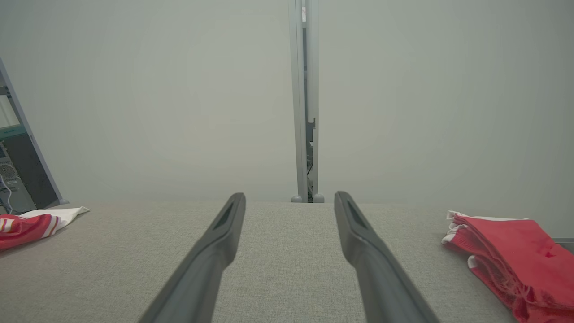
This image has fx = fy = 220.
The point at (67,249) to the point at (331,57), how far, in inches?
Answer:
27.1 inches
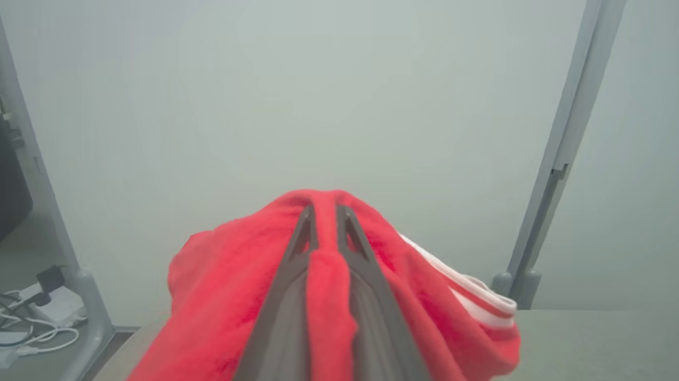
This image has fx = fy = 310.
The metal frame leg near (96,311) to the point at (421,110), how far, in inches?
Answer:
32.2 inches
